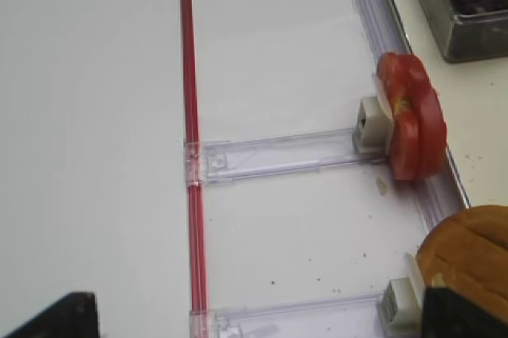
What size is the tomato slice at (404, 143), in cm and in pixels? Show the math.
True span ≈ 4.6 cm
Endpoints: (404, 110), (404, 179)
Span in the image = 179 - 110 = 69 px
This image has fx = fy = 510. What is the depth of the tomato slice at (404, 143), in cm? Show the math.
Depth = focal length × true span / span in the image = 510 × 4.6 / 69 = 34.0 cm
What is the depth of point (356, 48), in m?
0.455
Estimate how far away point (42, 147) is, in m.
0.423
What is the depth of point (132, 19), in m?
0.496
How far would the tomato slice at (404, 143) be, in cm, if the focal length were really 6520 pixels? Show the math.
Depth = focal length × true span / span in the image = 6520 × 4.6 / 69 = 434.7 cm
